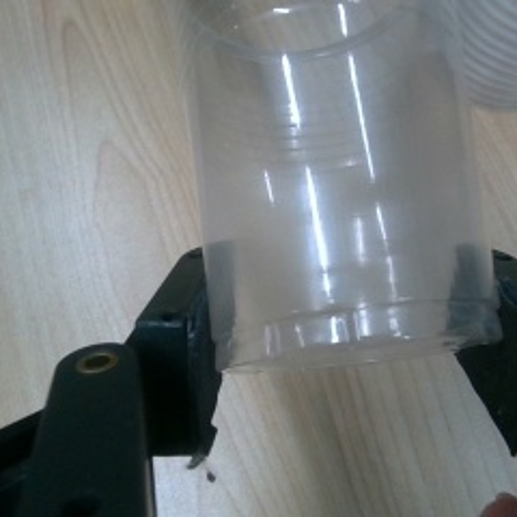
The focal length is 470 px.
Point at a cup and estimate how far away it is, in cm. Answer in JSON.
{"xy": [350, 272], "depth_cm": 6.8}
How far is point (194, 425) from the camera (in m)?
0.07
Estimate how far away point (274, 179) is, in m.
0.07
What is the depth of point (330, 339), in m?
0.07
